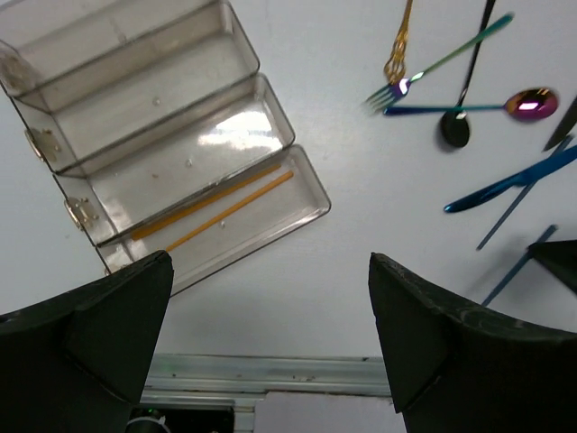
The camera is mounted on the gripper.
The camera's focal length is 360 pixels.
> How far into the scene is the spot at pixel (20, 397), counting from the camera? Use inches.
About 2.6 in
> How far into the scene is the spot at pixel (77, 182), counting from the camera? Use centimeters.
About 37.6 cm
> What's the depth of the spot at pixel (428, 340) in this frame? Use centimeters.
About 8.7 cm
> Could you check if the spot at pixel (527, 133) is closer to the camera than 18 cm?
No
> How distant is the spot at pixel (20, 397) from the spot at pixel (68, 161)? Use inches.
About 14.7 in
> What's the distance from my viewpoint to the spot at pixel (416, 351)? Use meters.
About 0.096 m
